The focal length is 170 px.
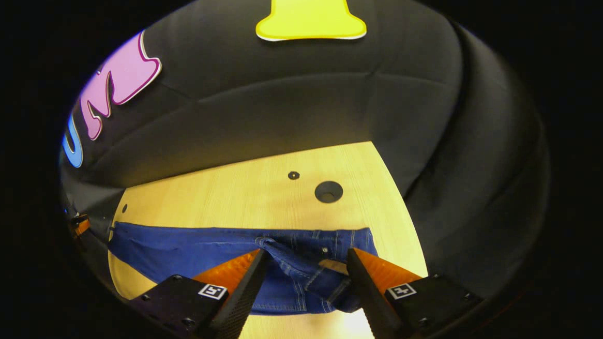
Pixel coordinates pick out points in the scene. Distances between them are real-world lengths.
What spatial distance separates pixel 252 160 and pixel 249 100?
20.1cm

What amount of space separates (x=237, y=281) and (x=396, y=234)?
25.4 cm

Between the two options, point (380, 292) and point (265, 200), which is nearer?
point (380, 292)

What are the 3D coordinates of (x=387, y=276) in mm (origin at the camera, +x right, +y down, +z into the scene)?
(59, 82, 80)

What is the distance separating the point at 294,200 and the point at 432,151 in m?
0.432

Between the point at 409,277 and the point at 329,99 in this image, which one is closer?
the point at 409,277

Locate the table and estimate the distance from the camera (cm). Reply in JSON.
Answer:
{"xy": [241, 196], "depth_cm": 34.3}

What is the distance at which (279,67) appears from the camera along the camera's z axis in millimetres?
207

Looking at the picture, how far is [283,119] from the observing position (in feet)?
1.014

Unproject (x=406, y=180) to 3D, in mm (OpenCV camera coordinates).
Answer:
(362, 36, 487)

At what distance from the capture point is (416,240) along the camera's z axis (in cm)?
20.7

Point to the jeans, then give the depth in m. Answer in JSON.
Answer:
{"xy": [204, 250], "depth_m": 0.249}

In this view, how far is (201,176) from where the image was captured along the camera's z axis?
41.7cm

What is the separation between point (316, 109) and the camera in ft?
0.960

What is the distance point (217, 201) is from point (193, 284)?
312mm

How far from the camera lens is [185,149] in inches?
13.33

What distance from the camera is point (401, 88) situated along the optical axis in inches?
9.37

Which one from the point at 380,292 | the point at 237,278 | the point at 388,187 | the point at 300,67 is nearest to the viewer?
the point at 380,292

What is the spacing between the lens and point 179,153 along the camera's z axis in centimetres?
34.8
